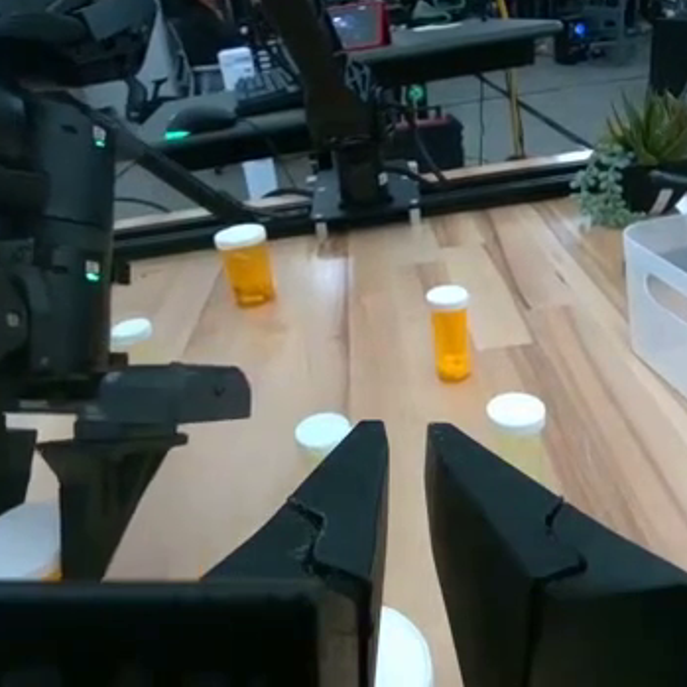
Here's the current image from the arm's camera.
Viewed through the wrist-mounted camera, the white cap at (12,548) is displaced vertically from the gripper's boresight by 111 mm down.
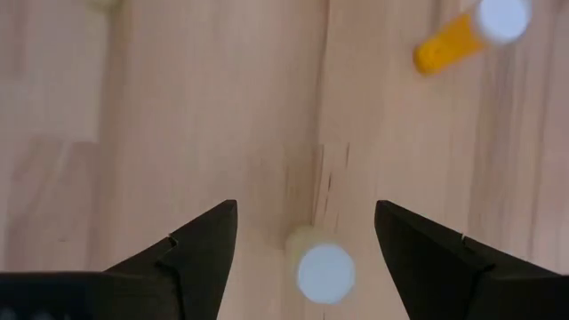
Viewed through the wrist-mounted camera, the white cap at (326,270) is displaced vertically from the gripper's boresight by 33 mm down.
